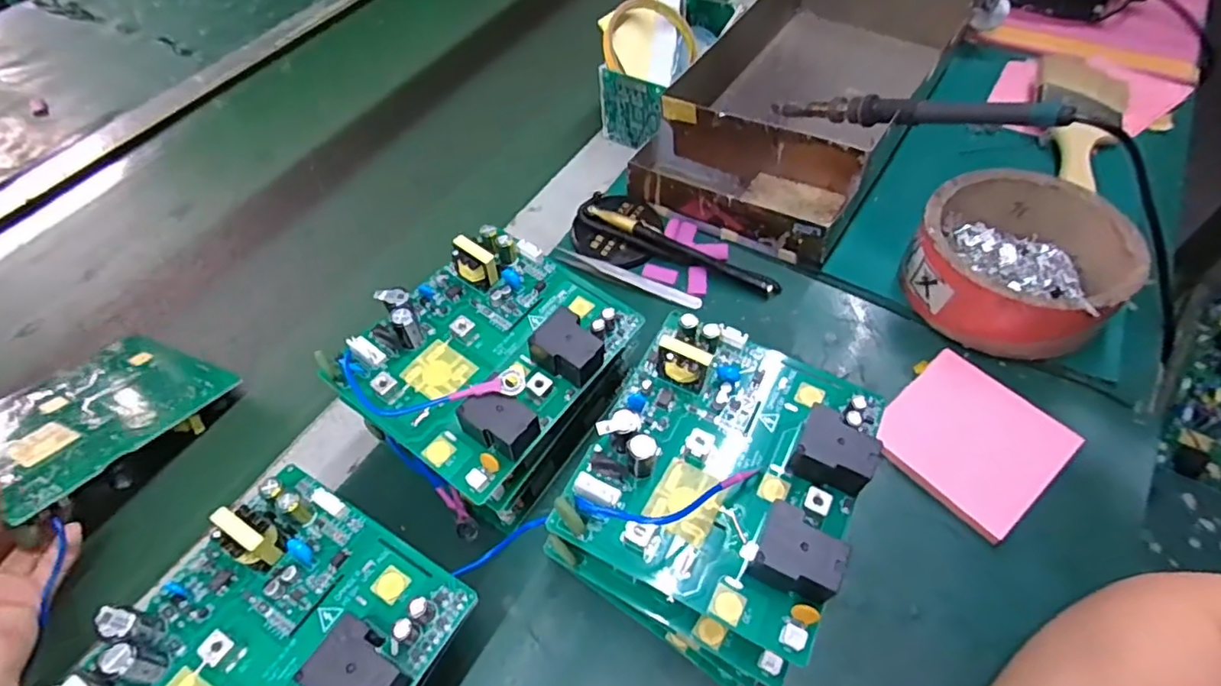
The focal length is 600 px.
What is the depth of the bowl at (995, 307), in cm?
39.4
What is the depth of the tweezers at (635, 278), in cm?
43.6
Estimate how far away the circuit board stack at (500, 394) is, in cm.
33.6
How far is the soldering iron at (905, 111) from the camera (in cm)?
43.2
